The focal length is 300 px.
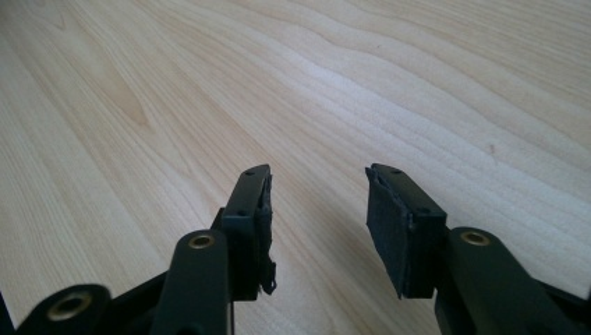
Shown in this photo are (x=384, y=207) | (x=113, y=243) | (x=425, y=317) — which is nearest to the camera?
(x=384, y=207)

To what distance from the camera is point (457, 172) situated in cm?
13.0

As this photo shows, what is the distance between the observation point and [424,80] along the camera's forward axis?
0.149 meters

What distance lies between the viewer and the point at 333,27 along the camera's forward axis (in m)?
0.174

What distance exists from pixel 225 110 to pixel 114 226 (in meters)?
0.087

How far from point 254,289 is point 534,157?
0.125 m

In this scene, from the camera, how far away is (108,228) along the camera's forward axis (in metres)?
0.165

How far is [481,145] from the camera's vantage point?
13.2 centimetres

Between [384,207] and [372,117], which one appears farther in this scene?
[372,117]

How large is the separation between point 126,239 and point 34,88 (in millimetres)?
159

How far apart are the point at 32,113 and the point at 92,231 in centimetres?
11.7

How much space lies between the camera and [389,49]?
0.525 ft

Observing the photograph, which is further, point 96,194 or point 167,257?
point 96,194

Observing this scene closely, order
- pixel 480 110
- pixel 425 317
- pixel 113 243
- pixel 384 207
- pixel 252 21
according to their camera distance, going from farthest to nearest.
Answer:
pixel 252 21 > pixel 113 243 > pixel 480 110 > pixel 425 317 > pixel 384 207

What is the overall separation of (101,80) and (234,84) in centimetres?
10.6

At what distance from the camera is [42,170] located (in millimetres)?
193

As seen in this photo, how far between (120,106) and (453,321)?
21.0 centimetres

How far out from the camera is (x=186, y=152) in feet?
0.554

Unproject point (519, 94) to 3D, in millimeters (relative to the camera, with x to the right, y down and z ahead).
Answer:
(101, -33, 135)

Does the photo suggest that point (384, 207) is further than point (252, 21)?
No

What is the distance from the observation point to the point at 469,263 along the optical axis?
6.0 centimetres

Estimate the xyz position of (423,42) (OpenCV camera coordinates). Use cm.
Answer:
(6.6, -6.5, 15.6)

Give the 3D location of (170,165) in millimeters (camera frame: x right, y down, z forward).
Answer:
(-69, -1, 169)
